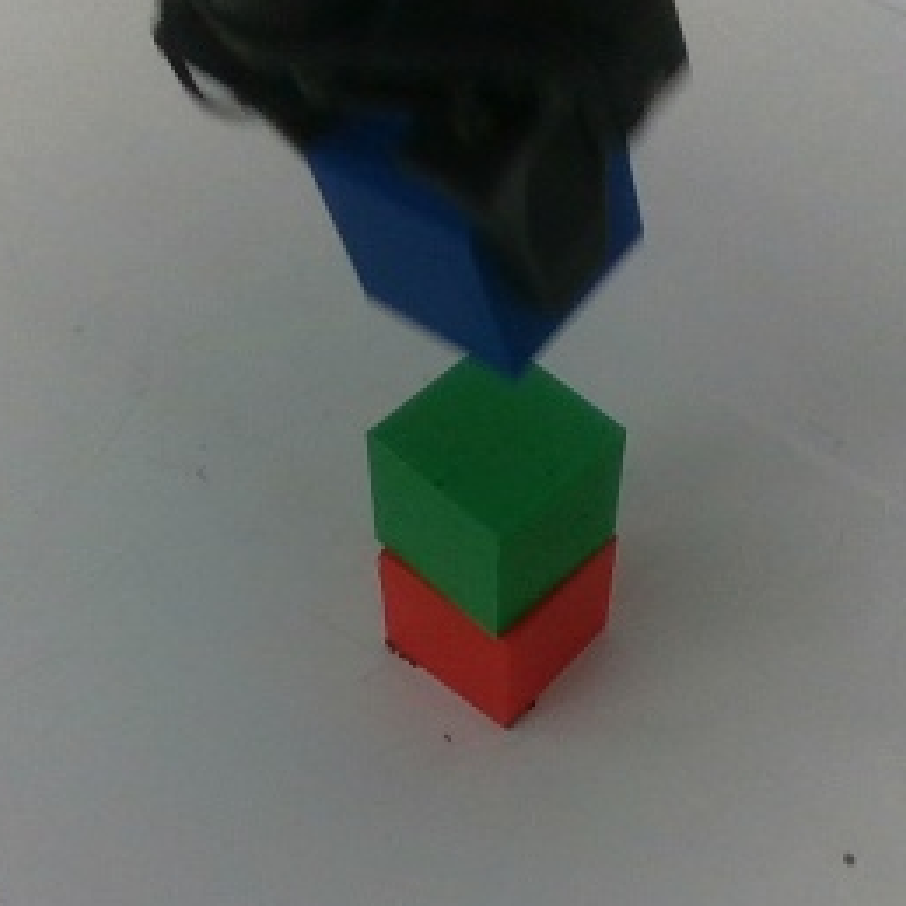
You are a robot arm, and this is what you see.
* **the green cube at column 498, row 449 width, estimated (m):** 0.067
